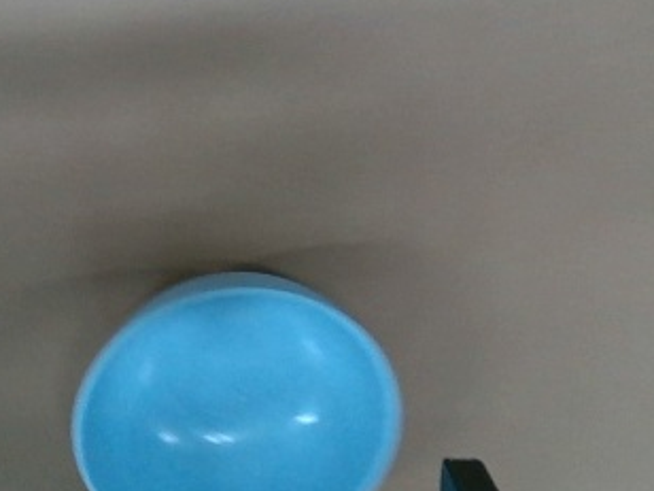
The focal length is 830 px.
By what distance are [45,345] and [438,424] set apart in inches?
7.78

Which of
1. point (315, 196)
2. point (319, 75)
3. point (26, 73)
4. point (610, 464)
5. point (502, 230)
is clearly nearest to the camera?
point (26, 73)

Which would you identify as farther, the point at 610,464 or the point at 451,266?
the point at 610,464

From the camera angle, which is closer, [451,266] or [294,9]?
[294,9]

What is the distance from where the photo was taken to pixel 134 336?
0.356m

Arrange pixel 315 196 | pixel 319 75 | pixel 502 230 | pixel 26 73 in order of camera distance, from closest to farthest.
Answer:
pixel 26 73 → pixel 319 75 → pixel 315 196 → pixel 502 230

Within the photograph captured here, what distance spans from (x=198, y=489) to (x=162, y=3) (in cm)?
22.0

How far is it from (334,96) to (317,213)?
5.4cm

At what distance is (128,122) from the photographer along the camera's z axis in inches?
13.27

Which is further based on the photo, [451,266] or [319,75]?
[451,266]

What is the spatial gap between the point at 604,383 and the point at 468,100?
17.1cm

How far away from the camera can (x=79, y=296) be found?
367 mm

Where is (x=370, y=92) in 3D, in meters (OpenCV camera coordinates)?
(0.018, -0.066, 0.351)

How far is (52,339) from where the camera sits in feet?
1.223

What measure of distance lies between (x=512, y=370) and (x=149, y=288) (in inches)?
7.26

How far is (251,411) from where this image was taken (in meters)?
0.397

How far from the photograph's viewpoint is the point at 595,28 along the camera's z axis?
35.7 cm

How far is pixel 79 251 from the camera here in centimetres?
35.8

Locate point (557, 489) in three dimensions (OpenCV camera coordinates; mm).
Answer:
(121, 128, 461)

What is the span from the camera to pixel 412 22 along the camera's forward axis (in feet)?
1.120

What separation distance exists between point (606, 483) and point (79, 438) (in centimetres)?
28.5

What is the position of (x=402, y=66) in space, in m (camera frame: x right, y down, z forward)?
(0.032, -0.076, 0.349)

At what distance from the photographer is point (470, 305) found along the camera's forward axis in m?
0.404
